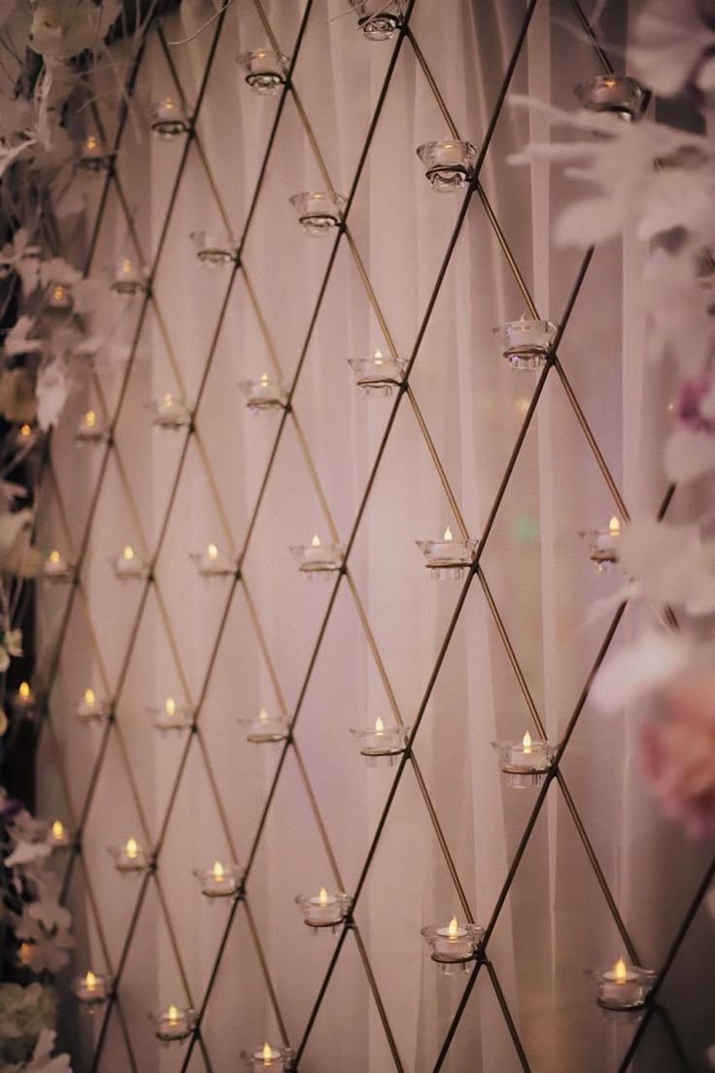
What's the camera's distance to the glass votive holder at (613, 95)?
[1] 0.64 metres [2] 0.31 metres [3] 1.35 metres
3
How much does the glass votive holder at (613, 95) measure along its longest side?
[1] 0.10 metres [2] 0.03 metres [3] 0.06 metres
3
